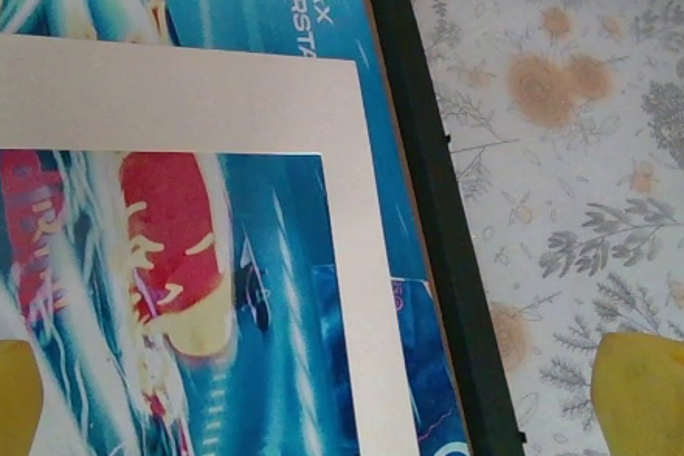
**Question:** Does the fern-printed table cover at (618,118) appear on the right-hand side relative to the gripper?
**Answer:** Yes

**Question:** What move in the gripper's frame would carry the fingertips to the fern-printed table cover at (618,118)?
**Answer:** Right 18.1 centimetres, down 6.9 centimetres, forward 25.4 centimetres

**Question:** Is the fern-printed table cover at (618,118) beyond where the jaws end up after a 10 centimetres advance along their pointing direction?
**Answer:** Yes

